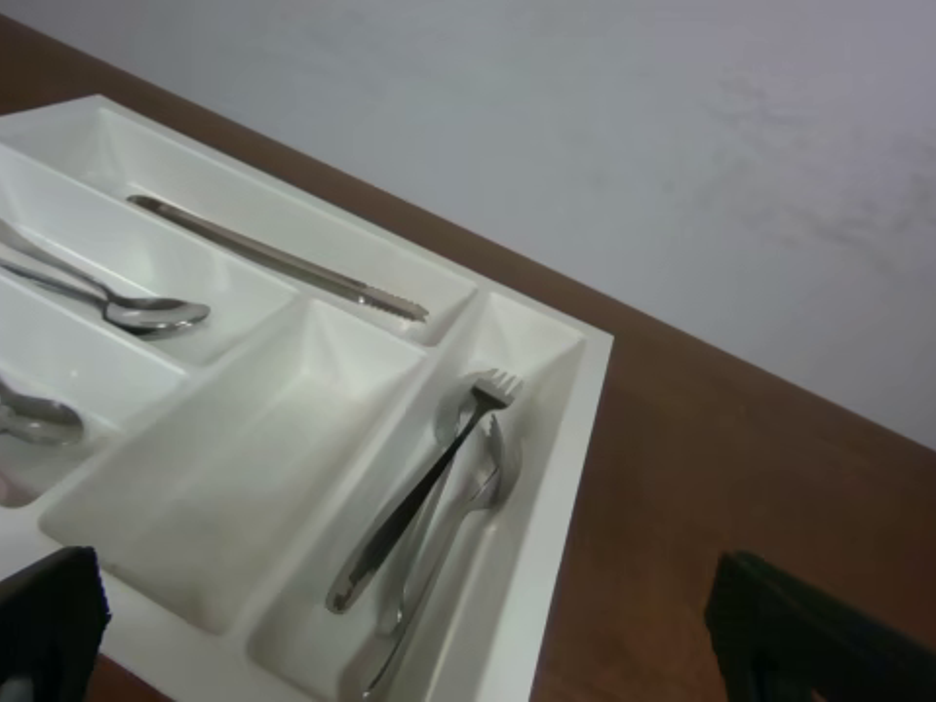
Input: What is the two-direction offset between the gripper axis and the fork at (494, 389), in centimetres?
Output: 5.7 centimetres right / 11.5 centimetres down
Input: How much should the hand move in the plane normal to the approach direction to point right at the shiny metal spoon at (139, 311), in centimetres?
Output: 15.2 centimetres left / 6.0 centimetres down
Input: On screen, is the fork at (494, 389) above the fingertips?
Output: yes
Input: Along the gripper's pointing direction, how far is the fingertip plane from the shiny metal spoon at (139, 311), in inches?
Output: 10.5 inches
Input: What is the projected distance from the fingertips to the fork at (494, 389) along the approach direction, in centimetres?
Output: 27.7 centimetres
